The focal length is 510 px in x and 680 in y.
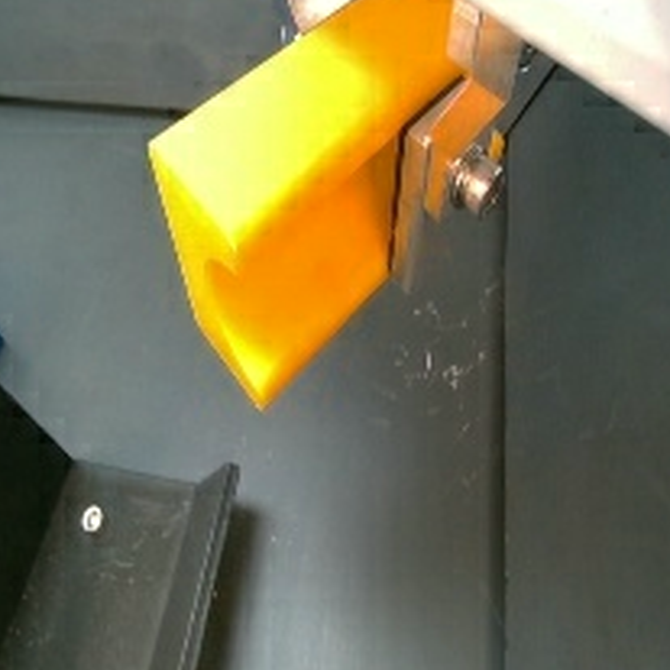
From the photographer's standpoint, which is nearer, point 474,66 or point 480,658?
point 474,66

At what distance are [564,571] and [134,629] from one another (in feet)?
0.606

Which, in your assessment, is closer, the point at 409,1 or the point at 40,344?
the point at 409,1

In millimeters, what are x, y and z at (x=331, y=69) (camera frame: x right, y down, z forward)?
(-1, -46, 117)

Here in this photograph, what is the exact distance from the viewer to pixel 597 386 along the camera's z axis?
21.6cm

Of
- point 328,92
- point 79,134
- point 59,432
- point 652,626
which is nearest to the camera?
point 328,92

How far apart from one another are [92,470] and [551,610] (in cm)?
22.1

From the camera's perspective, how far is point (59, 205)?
0.359 meters

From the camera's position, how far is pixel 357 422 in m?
0.268

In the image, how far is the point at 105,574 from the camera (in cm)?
24.0

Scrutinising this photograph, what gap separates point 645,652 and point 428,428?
117 mm

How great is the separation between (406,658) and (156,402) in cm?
16.4

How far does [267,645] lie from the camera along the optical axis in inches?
8.93

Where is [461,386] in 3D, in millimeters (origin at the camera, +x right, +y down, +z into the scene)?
(67, 21, 270)

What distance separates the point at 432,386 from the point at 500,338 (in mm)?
45

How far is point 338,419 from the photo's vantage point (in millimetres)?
270

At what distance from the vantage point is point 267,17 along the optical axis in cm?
35.0

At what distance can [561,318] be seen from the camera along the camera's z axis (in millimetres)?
244

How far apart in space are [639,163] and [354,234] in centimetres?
18.3

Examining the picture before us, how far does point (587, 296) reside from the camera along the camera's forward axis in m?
0.236

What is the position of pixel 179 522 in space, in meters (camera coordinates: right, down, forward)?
(-0.075, 0.068, 0.247)

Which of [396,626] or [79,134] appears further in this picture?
[79,134]

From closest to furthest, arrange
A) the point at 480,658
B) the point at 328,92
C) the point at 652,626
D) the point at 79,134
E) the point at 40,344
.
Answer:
1. the point at 328,92
2. the point at 652,626
3. the point at 480,658
4. the point at 40,344
5. the point at 79,134
